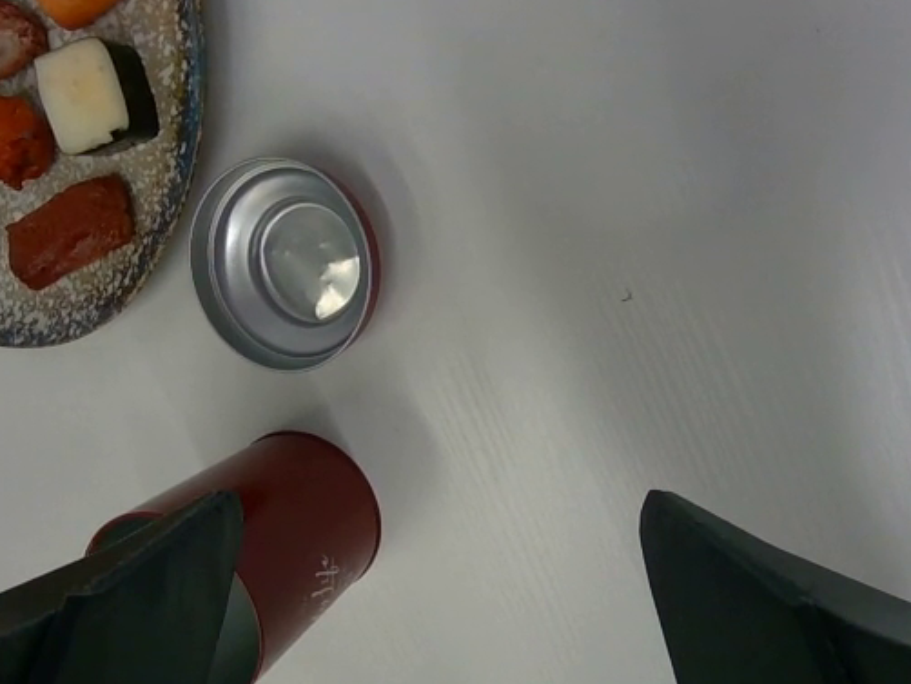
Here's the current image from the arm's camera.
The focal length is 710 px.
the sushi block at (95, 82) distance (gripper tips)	260 millimetres
